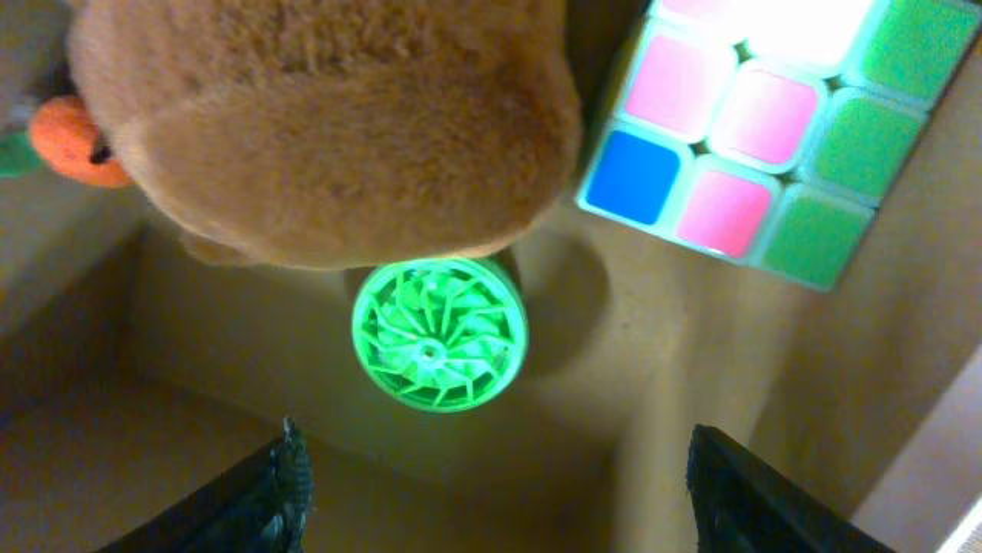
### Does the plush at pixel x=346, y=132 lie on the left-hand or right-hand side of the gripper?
Left.

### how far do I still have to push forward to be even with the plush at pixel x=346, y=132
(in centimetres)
Approx. 2.2cm.

